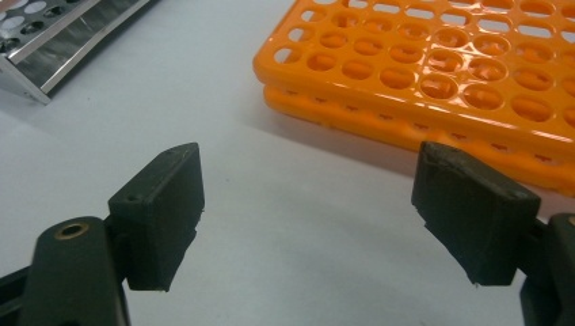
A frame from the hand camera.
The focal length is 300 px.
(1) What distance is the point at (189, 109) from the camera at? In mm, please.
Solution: 234 millimetres
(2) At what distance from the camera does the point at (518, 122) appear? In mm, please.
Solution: 142 millimetres
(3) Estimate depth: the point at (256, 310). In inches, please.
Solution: 6.0 inches
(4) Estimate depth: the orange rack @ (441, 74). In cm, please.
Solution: 16.3 centimetres
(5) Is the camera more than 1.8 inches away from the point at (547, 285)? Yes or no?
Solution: Yes
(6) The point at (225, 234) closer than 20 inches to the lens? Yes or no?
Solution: Yes
